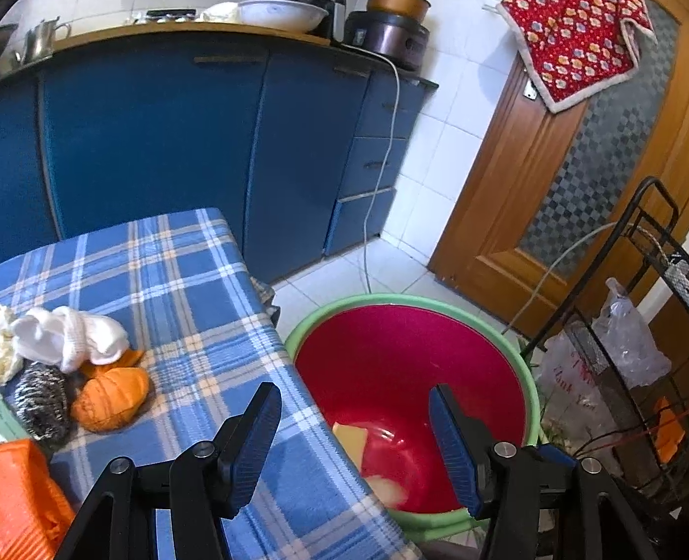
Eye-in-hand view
Distance of the point at [573, 192] from the lens?

Looks like 83.5 cm.

Estimate how far from the lens the dropped trash @ [352, 439] is.

Looks like 41.7 cm.

Checking: how far is the point at [215, 223] from the dropped trash @ [352, 439]?

35.5 cm

Tell me the distance from the viewpoint to the point at [129, 294].

21.9 cm from the camera.

please estimate depth for the point at [294, 470]

Roughly 15.0 cm from the viewpoint.

